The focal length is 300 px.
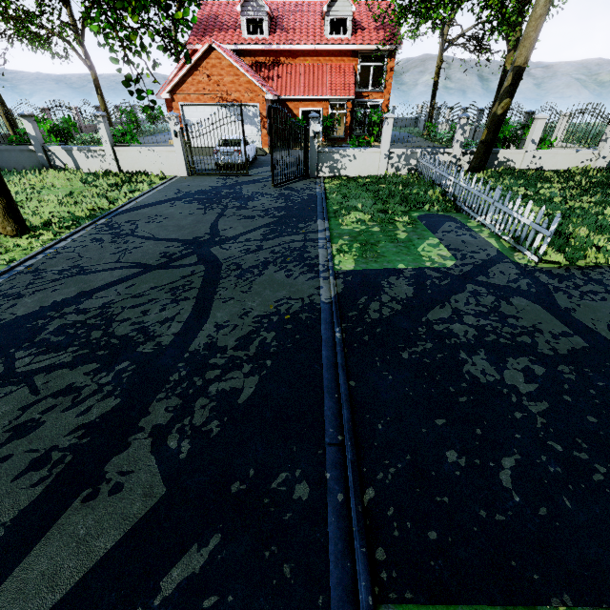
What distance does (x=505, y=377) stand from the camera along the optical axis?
13.1ft

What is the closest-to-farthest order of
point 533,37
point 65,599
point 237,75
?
point 65,599, point 533,37, point 237,75

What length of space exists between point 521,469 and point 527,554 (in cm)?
76

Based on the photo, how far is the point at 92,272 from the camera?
659cm

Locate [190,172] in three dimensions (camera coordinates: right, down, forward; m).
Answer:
(-5.56, -6.44, 14.77)

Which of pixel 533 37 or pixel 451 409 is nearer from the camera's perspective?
pixel 451 409

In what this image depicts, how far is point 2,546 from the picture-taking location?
255 cm

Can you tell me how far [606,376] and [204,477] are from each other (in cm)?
509

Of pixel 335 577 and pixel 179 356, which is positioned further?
pixel 179 356

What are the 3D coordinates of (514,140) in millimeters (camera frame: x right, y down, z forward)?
(11811, -9282, 17219)

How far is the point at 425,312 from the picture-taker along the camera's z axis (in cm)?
526

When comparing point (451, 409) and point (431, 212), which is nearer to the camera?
point (451, 409)

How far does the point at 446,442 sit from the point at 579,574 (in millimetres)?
1258

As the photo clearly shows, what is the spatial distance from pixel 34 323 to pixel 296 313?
437 centimetres

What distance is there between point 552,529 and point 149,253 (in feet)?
27.0

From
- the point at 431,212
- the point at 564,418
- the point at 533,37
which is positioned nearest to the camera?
the point at 564,418

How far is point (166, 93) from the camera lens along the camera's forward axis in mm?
19094

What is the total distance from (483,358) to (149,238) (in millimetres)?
8138

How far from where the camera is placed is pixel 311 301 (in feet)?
18.7

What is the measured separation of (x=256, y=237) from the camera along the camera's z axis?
827cm

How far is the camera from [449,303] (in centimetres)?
545

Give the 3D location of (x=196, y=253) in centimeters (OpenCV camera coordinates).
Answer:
(-263, -126, 741)

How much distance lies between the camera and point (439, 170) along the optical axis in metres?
11.8
